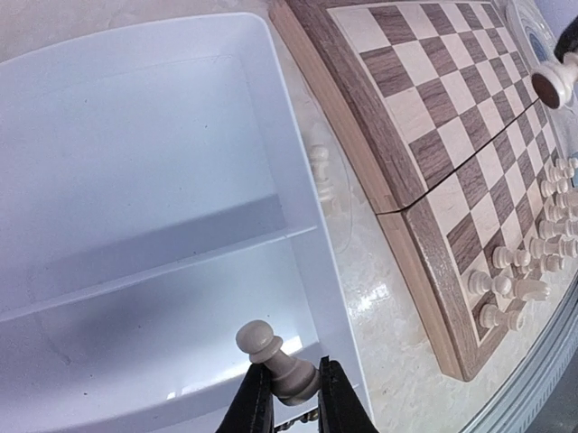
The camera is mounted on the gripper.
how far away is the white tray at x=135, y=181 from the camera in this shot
13.7 cm

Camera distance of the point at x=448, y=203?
17.8 cm

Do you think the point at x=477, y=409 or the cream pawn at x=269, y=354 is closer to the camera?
The cream pawn at x=269, y=354

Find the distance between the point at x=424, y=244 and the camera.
16.8 cm

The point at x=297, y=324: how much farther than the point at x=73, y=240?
3.9 cm

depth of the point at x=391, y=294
18.9 cm

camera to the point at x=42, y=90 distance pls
11.8 cm

